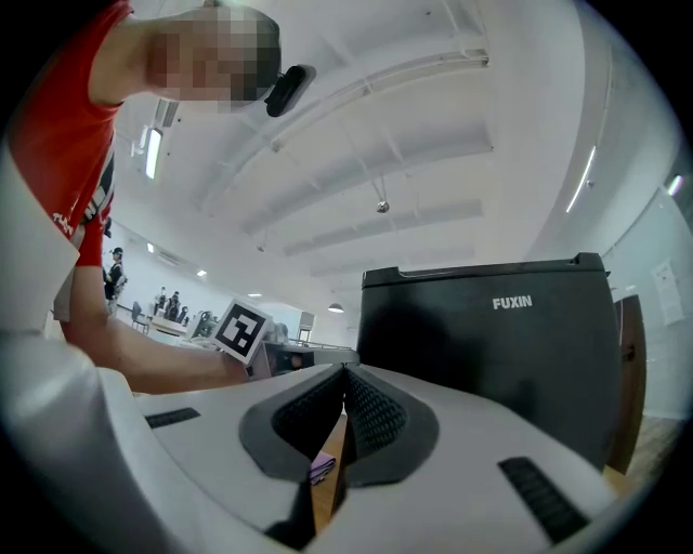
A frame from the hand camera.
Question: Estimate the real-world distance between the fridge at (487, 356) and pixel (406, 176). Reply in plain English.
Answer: 2.8 meters

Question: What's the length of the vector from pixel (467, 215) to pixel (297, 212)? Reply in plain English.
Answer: Roughly 3.6 meters in a straight line.

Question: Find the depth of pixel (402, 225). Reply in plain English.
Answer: The depth is 3.4 meters.

